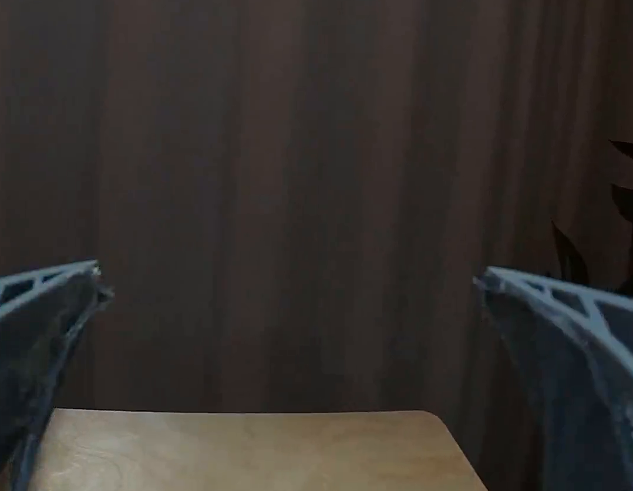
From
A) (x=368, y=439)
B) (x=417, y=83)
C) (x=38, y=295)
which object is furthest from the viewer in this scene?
(x=417, y=83)

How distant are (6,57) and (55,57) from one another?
8.4 cm

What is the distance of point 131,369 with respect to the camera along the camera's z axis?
1087 millimetres

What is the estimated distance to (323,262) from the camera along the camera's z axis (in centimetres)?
108.4

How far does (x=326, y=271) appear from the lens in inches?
42.92

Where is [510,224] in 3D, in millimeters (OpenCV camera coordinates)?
(378, -32, 1124)

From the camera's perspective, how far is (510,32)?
3.370ft

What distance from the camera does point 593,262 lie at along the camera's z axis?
1.18 metres

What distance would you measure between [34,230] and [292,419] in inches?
26.68

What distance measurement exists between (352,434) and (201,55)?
0.68 meters

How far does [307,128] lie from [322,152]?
0.173 feet

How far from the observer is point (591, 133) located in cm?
111.0

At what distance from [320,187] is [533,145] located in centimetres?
42.7

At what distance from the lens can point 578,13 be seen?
3.413ft

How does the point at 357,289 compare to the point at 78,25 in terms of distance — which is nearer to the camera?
the point at 78,25

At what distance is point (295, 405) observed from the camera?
1.16 m

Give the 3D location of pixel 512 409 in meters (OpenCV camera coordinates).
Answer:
(0.410, 0.352, 1.258)

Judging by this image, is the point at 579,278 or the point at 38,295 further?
the point at 579,278

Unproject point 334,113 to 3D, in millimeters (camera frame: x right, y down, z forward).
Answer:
(35, -228, 1008)

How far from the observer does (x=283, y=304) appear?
1.10 meters

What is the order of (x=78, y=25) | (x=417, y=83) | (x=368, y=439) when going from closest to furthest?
(x=368, y=439), (x=78, y=25), (x=417, y=83)

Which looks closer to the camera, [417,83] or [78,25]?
[78,25]

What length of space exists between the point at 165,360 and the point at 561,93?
2.986 feet
